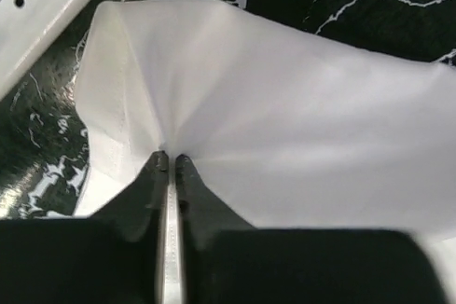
hey, is the gripper to the right of the white cloth at column 269, row 115 right now? -> no
If the gripper moves 6.6 cm straight forward, do its fingertips overshoot the position level with the white cloth at column 269, row 115? -> yes
